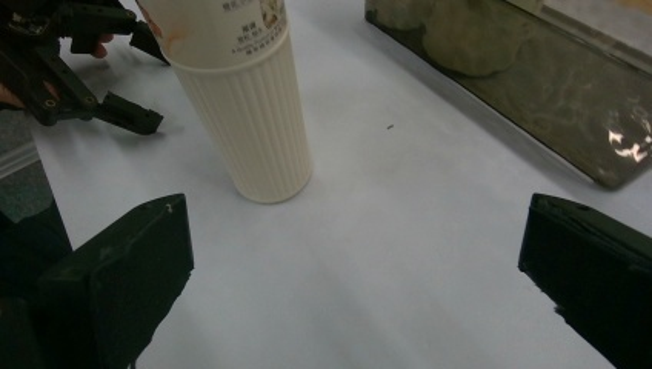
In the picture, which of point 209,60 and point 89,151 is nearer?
point 209,60

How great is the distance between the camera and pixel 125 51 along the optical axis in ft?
1.072

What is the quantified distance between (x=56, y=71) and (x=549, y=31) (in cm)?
30.9

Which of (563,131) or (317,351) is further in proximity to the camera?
(563,131)

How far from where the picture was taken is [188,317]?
7.62 inches

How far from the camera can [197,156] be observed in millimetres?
254

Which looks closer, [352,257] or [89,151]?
[352,257]

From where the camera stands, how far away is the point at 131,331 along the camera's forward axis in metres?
0.063

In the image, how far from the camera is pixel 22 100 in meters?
0.217

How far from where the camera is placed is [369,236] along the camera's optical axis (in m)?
0.213

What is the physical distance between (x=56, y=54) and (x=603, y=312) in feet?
1.014

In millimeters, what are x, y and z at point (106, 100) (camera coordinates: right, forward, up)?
(-153, 233, 59)

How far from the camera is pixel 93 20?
0.257m

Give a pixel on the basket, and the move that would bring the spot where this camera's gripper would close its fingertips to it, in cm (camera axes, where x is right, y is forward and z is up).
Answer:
[555, 116], offset (14.2, 10.5, 5.1)

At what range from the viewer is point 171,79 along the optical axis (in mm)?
302

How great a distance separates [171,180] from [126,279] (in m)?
0.198

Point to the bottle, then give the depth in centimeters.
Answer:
(248,116), 16.5 centimeters

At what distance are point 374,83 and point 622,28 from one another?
22.0 centimetres

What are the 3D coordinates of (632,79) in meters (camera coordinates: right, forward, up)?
(0.158, 0.171, 0.054)
